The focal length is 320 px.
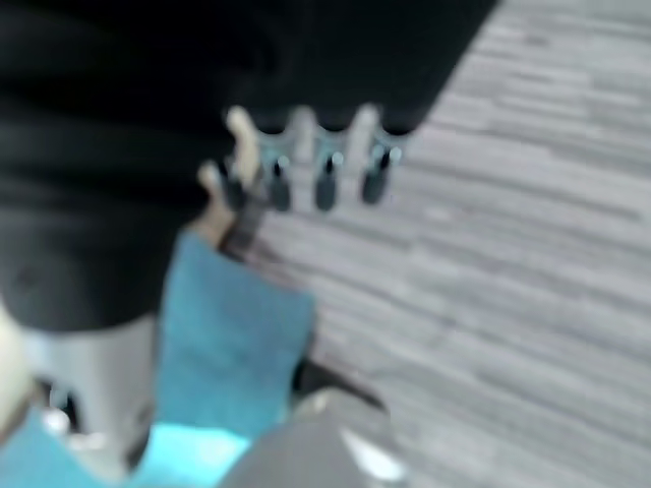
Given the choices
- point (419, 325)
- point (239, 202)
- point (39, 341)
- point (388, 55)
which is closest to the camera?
point (388, 55)

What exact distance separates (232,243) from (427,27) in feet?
2.21

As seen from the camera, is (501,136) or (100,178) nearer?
(100,178)

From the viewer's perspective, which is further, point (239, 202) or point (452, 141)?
point (452, 141)

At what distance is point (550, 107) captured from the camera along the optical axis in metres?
0.65

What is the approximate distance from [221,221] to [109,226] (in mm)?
632

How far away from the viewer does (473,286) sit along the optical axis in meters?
0.57

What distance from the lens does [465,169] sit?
642 mm

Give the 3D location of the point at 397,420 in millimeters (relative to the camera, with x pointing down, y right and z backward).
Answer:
(260, 141, -521)

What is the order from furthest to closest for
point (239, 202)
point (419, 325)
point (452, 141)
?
point (452, 141)
point (419, 325)
point (239, 202)

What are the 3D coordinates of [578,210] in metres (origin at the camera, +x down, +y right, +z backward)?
(-0.087, 0.477, -0.572)

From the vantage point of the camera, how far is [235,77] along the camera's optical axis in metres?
0.06

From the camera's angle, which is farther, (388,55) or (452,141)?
(452,141)

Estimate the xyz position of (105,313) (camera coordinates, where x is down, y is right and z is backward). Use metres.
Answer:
(0.016, -0.061, -0.097)

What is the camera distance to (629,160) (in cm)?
58.1

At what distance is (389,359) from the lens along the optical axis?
553mm

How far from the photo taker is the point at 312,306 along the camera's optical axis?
2.005ft

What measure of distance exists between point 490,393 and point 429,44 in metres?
0.57

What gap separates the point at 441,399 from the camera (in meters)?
0.52

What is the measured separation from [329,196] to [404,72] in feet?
0.25

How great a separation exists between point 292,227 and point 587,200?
54.5 cm

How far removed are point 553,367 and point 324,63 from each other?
61.3 centimetres

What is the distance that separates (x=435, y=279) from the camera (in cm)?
58.2
